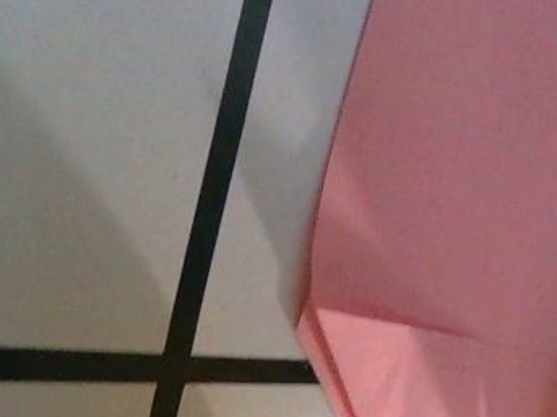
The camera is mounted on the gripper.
Seen from the camera, of the spot at pixel column 241, row 224 and the spot at pixel column 504, row 299 the further one is the spot at pixel column 504, row 299.
The actual distance between the spot at pixel column 431, row 300 and the spot at pixel column 241, row 224 is close to 41 millimetres.
The distance between the lens and the spot at pixel column 388, row 244 is 101 millimetres.
The segment joining the spot at pixel column 388, row 244 and the spot at pixel column 267, row 354 has a length of 26 millimetres.
Of the spot at pixel column 267, row 354 and the spot at pixel column 49, row 65, the more remote from the camera is the spot at pixel column 267, row 354.
From the spot at pixel column 176, row 258 to the spot at pixel column 504, row 299 it is 70 millimetres.
